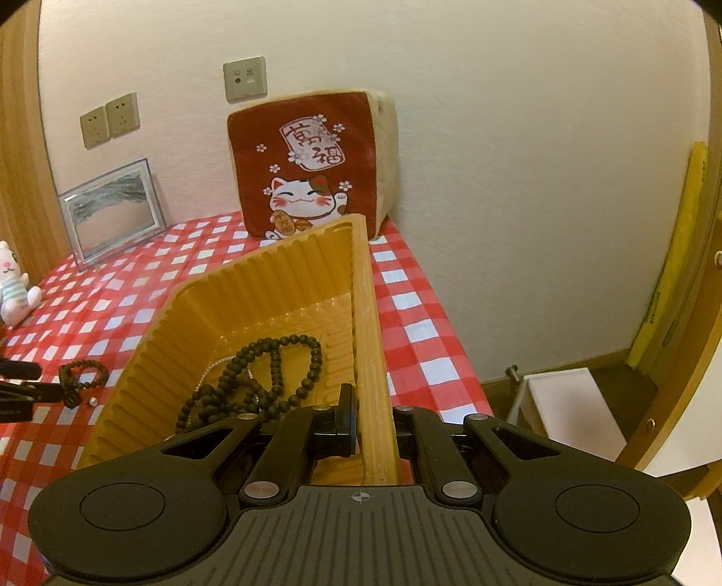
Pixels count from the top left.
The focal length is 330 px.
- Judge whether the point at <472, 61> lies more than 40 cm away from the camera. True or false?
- true
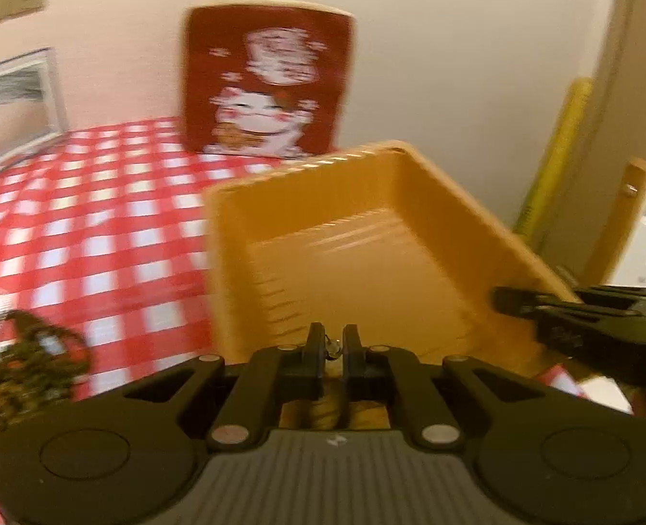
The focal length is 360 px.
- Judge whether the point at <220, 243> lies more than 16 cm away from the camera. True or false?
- true
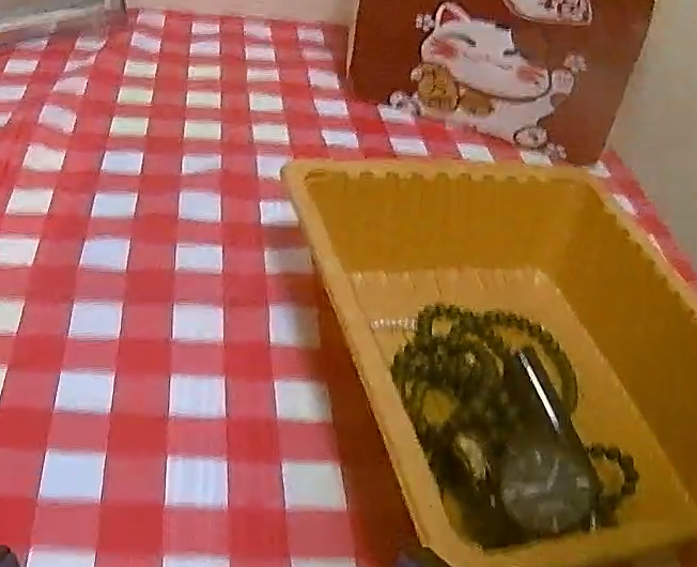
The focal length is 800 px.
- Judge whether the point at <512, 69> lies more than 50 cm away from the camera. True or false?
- true
